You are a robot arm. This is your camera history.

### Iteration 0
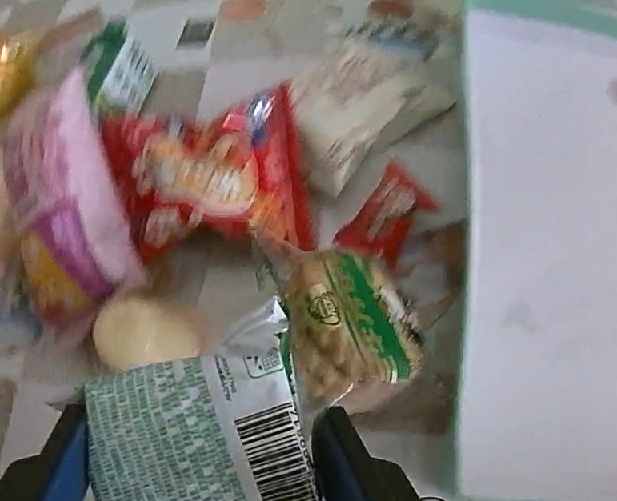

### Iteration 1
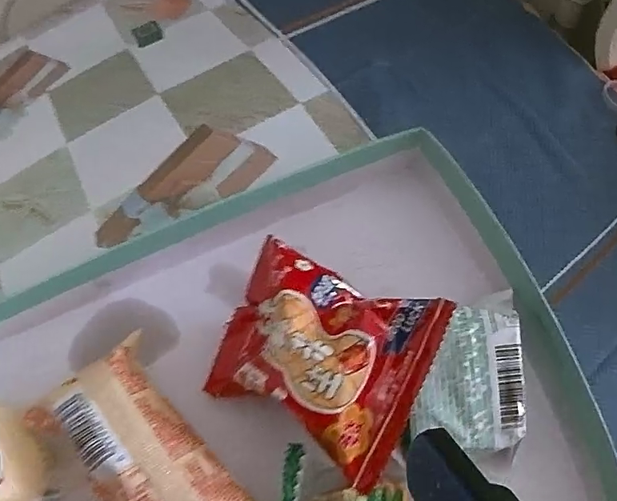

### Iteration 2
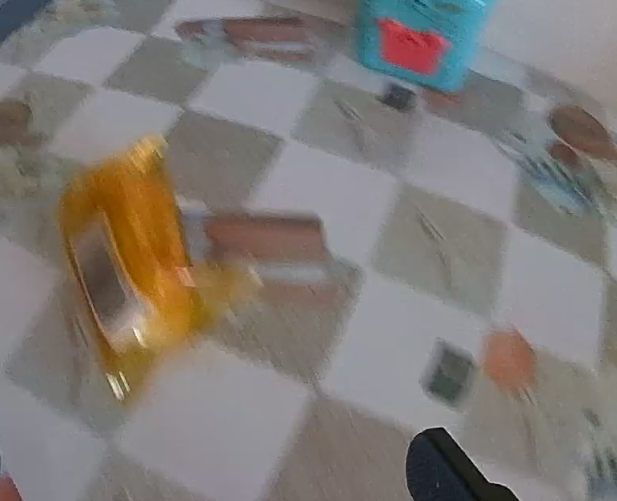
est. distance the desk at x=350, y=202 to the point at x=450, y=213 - 0.05 m
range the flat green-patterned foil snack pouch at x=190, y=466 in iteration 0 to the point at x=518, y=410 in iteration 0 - 0.13 m
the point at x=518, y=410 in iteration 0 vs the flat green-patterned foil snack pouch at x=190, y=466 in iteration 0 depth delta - 0.07 m
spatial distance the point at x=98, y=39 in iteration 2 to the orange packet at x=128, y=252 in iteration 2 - 0.23 m
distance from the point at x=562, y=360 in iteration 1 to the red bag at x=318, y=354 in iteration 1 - 0.11 m
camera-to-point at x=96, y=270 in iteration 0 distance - 0.16 m
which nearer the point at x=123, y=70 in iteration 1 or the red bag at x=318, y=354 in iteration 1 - The red bag at x=318, y=354 in iteration 1
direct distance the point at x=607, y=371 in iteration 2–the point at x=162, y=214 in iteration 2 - 0.23 m
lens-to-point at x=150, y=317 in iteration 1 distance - 0.22 m
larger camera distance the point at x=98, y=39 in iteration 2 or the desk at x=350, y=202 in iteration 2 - The point at x=98, y=39 in iteration 2
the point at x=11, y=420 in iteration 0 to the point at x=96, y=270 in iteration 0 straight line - 0.10 m
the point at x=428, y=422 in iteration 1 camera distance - 0.17 m
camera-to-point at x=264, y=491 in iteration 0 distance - 0.09 m
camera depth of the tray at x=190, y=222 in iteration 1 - 0.22 m
